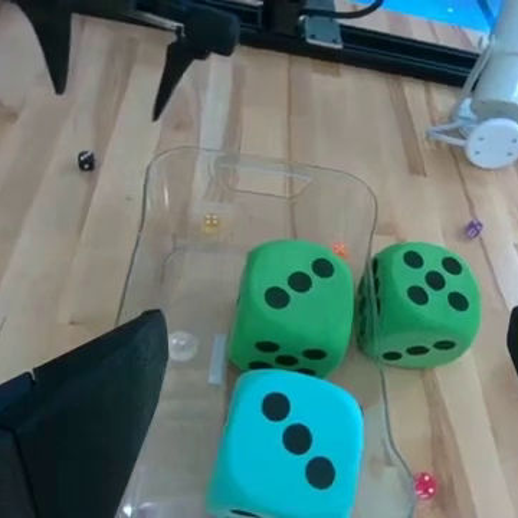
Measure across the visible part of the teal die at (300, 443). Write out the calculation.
True size ≈ 7.9 cm
Edges: (220, 443), (361, 443)
Apparent size = 361 - 220 = 141 px
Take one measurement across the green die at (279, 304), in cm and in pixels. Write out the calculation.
True size ≈ 7.6 cm
Edges: (240, 301), (351, 312)
Apparent size = √((351 - 240)² + (312 - 301)²) = 112 px
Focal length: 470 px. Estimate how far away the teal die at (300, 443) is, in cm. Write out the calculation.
Distance = focal length · true size / apparent size = 470 · 7.9 / 141 = 26.3 cm
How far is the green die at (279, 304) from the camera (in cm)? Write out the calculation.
Distance = focal length · true size / apparent size = 470 · 7.6 / 112 = 31.9 cm
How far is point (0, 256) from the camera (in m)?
0.372
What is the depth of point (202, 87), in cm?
55.4
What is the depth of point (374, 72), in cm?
66.0
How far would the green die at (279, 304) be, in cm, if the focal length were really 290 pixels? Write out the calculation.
Distance = focal length · true size / apparent size = 290 · 7.6 / 112 = 19.7 cm
